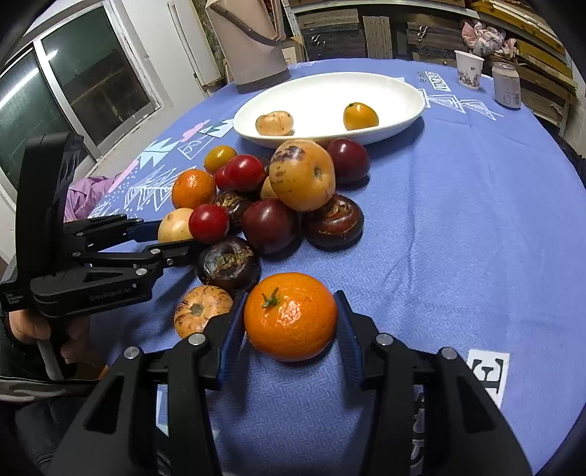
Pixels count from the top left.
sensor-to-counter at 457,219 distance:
0.14 meters
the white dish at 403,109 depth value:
0.23 meters
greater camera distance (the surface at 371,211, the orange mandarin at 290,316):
The surface at 371,211
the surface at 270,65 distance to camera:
0.45 meters
